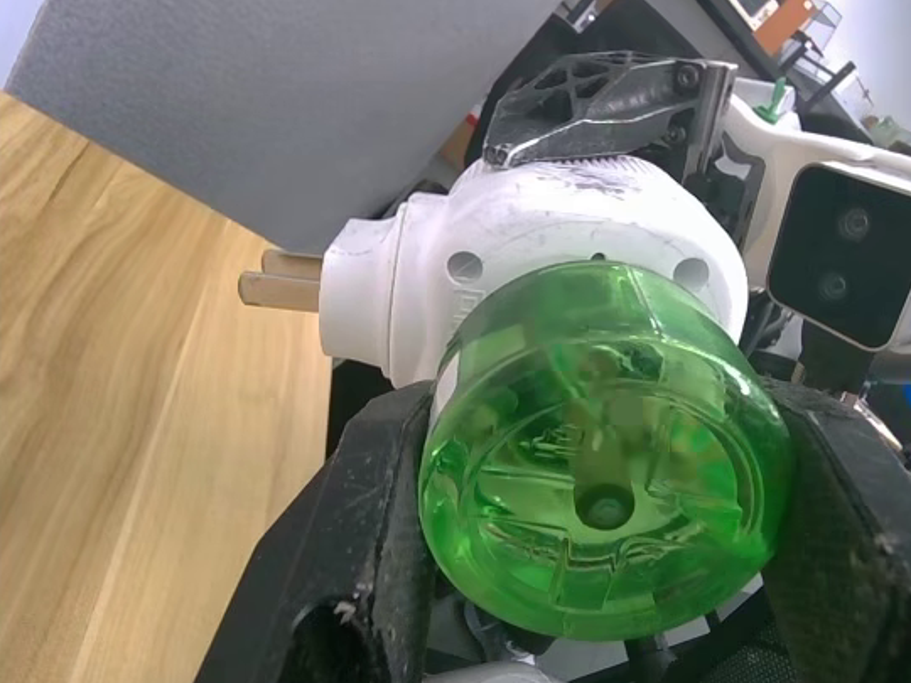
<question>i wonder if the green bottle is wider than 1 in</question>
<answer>Yes.</answer>
